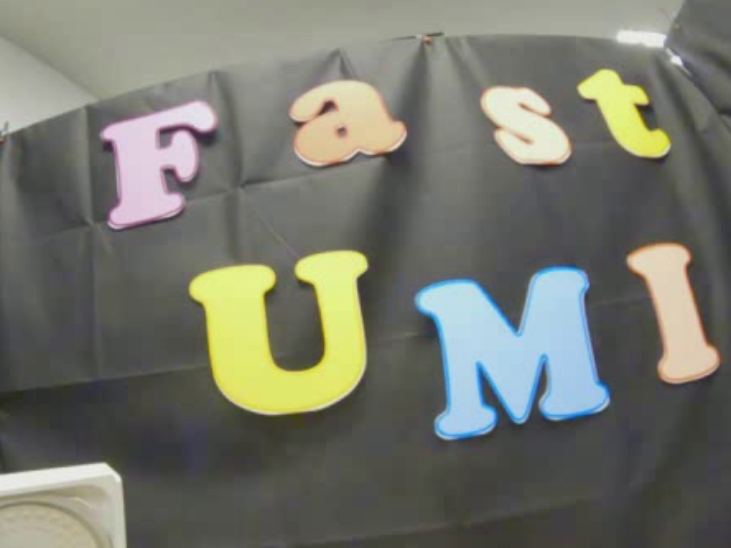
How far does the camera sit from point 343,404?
0.967 m

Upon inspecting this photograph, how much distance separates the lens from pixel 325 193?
1136 mm

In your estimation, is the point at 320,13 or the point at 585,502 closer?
the point at 585,502

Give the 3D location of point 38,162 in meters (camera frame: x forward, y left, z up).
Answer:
(1.271, 0.885, 0.409)

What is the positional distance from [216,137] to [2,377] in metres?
0.868

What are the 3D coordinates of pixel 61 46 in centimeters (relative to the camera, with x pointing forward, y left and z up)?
(275.4, 173.5, 180.6)

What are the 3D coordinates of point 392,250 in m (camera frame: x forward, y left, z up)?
(1.069, -0.057, 0.053)

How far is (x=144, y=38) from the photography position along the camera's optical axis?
283.8 centimetres

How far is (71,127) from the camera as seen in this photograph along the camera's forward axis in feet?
4.276

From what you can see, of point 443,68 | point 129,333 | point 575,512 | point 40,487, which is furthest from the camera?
point 443,68

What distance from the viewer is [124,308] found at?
1.068 metres

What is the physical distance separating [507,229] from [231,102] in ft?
2.451

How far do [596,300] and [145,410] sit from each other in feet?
3.148

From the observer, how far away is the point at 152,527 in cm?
88.0

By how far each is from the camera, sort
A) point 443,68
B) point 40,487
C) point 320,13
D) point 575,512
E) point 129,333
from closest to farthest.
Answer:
point 40,487 < point 575,512 < point 129,333 < point 443,68 < point 320,13

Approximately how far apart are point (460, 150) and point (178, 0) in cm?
234.6

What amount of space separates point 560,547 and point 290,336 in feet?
2.384

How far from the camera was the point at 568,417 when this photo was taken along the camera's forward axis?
92.0 centimetres

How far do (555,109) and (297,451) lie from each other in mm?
1048

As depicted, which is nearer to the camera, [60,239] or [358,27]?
[60,239]

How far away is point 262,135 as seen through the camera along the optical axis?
1215mm

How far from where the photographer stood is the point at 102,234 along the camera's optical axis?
115.1cm

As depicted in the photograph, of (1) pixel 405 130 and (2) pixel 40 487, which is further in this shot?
(1) pixel 405 130
